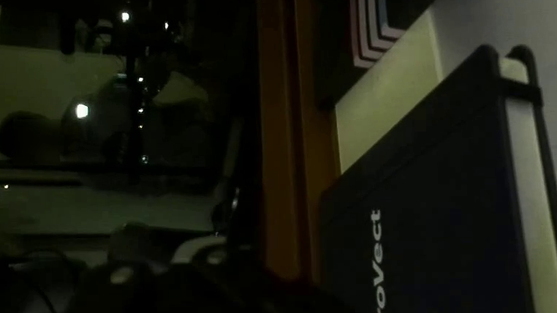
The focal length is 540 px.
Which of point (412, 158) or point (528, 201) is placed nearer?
point (528, 201)

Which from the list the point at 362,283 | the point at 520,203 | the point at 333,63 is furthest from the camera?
the point at 333,63

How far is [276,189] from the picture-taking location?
1.355 ft

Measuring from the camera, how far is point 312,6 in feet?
1.336

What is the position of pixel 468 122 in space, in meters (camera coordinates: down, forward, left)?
(-0.012, 0.187, -0.068)

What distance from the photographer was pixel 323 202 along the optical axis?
1.121ft

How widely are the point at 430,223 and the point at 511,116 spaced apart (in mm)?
59

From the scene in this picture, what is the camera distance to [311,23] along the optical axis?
1.349ft

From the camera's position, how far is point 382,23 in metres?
0.279

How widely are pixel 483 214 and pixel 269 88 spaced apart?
288 millimetres

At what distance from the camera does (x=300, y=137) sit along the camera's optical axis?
400mm

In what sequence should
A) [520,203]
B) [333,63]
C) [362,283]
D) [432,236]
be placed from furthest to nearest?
[333,63] > [362,283] > [432,236] > [520,203]

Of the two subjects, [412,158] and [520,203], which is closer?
[520,203]

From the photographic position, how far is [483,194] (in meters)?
0.178

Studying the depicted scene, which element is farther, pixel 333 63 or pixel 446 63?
pixel 333 63

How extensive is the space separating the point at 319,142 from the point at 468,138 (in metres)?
0.206

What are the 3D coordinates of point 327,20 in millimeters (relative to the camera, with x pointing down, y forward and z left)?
(-94, 370, -34)

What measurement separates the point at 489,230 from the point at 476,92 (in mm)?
48

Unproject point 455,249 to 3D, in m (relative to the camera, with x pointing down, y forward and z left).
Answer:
(0.034, 0.194, -0.065)

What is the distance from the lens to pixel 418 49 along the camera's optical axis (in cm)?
26.1

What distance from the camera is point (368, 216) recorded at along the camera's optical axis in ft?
0.890

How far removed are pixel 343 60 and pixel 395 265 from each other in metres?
0.147

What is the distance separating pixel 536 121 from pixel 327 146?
0.725 ft
